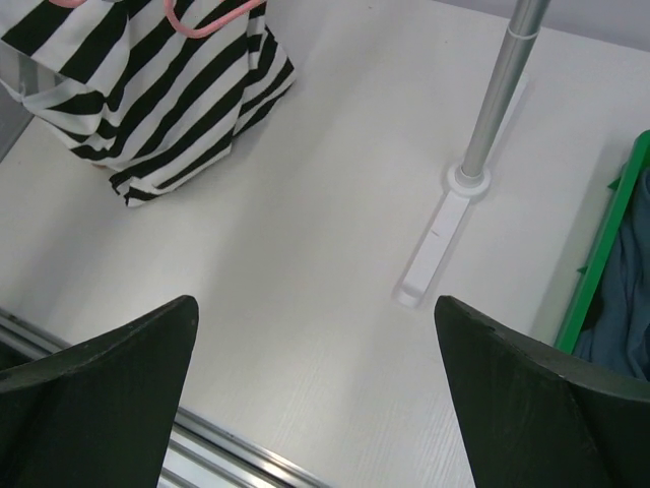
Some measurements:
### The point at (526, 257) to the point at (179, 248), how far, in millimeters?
about 458 mm

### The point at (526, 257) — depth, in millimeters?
about 498 mm

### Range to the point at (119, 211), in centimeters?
about 57.8 cm

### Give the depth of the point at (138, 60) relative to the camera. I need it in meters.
about 0.408 m

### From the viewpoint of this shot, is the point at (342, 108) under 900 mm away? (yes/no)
yes

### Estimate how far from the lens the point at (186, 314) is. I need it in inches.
about 5.3 in

